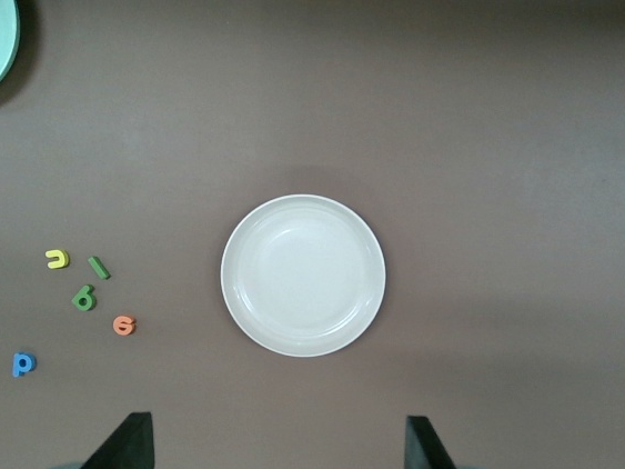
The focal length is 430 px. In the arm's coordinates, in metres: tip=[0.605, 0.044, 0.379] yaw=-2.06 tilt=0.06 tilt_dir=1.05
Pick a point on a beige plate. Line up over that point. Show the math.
Beige plate: pixel (302, 276)
Spot straight below the gripper: (317, 281)
Error right in the image ≈ -0.019 m
Error up in the image ≈ 0.007 m
Image right, in the arm's axes = (cos(yaw), sin(yaw)) = (cos(-2.06), sin(-2.06)) = (-0.470, -0.883)
Image up, in the arm's axes = (-sin(yaw), cos(yaw)) = (0.883, -0.470)
Move = error right · image right + error up · image up = -0.019 · (-0.470, -0.883) + 0.007 · (0.883, -0.470) = (0.015, 0.013) m
New position = tip + move = (0.605, 0.044) + (0.015, 0.013) = (0.620, 0.057) m
Distance to move = √(0.015² + 0.013²) = 0.01985 m
Lined up before the move (within 0.02 m)? 0.01985 < 0.02, so yes
